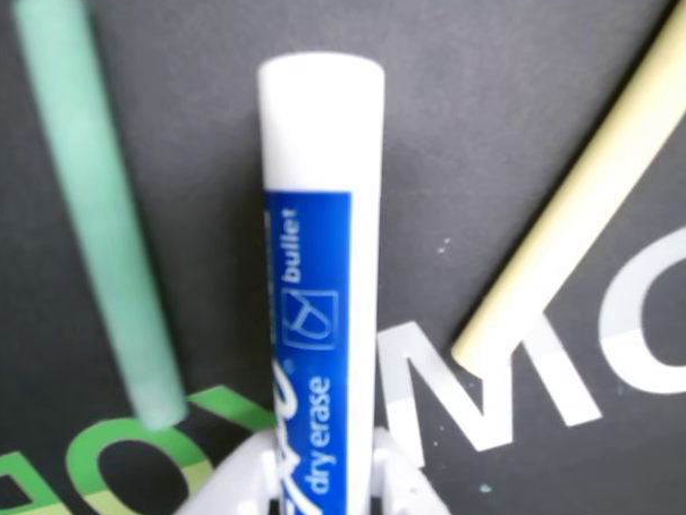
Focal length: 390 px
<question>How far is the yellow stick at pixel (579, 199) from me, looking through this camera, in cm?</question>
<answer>Its depth is about 6.9 cm.</answer>
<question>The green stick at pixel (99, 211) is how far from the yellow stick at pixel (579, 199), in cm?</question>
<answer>Looks like 8.5 cm.</answer>
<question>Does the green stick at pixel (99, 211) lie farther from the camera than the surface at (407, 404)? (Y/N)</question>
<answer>N</answer>
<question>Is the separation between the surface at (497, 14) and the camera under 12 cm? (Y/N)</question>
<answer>Y</answer>
